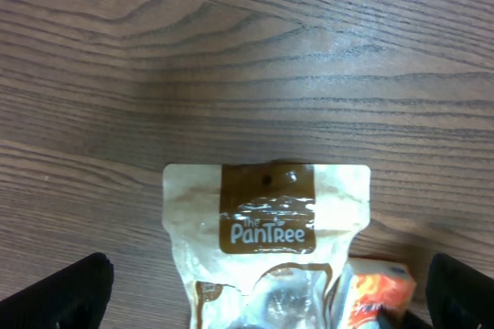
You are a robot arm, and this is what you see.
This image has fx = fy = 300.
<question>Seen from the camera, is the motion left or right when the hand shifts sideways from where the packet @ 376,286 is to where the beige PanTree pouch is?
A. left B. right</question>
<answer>A</answer>
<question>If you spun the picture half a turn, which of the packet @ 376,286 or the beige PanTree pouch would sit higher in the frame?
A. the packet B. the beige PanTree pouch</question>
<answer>A</answer>
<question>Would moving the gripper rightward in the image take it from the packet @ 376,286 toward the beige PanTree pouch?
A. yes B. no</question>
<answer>B</answer>
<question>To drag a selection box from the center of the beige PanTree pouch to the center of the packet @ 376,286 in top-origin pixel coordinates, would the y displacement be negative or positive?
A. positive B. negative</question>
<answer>A</answer>
